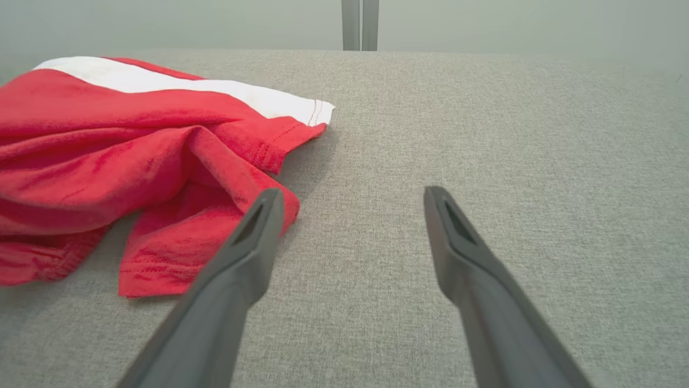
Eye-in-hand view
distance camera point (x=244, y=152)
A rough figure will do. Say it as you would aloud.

Twenty-one centimetres.

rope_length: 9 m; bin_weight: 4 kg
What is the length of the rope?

9 m

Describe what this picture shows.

A crumpled red cloth item with a white stripe lies on the left of a gray fabric-like surface, with two gray gripper fingers reaching in from the bottom and a pale backdrop behind.

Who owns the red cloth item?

I can't tell from the photo who owns it.

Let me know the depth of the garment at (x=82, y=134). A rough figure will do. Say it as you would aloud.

Eighteen centimetres.

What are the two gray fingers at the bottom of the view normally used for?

They are normally used for gripping and picking up objects.

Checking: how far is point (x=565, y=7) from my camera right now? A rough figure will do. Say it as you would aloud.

Sixty-five centimetres.

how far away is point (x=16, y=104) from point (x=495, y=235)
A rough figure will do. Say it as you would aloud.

Twenty-nine centimetres.

